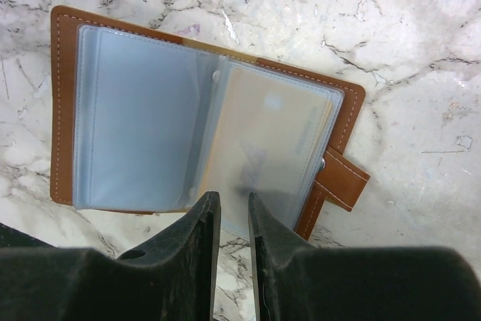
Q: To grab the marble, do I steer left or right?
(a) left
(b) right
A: (b)
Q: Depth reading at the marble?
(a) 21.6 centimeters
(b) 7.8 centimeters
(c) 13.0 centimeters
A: (c)
